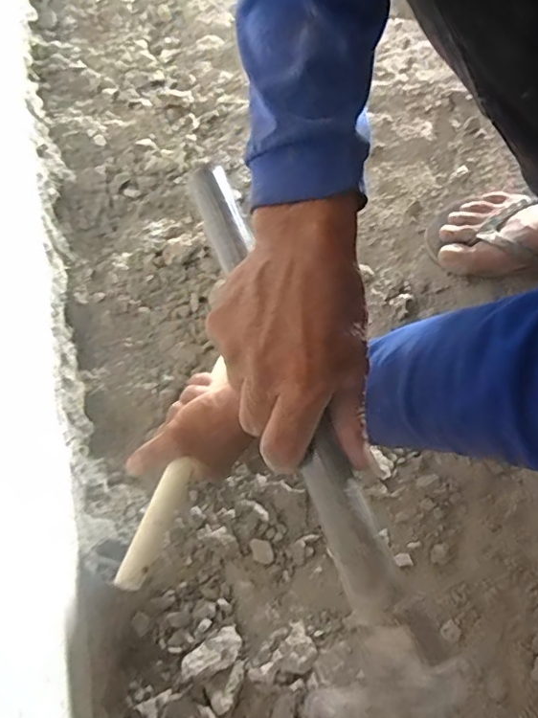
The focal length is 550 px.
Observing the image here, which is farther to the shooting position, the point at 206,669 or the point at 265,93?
the point at 206,669

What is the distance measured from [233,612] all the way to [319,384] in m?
0.30

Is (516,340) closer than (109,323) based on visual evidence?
Yes

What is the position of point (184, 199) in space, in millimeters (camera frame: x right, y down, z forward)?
(-94, -188, 676)

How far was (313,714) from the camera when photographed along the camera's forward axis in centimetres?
26.5

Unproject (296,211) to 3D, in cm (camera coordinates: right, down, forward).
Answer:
(1.6, -7.7, 28.8)

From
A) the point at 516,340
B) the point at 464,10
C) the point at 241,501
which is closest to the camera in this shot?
the point at 516,340

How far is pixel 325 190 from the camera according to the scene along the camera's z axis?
0.933 ft

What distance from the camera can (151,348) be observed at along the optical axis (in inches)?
23.24

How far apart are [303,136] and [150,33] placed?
638 mm

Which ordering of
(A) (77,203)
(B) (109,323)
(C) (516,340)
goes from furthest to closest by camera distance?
(A) (77,203) → (B) (109,323) → (C) (516,340)

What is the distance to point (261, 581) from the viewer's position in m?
0.48

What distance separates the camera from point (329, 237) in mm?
287

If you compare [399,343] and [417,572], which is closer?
[399,343]

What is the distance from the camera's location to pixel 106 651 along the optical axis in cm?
45.1

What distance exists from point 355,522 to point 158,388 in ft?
1.11

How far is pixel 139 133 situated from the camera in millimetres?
711

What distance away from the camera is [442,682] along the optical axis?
8.79 inches

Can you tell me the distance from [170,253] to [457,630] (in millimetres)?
476

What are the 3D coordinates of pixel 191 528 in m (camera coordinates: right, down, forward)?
(-0.065, 0.153, 0.507)

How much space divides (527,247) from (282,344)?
0.40 metres

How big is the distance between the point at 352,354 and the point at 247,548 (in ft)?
0.92

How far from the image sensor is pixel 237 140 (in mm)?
697
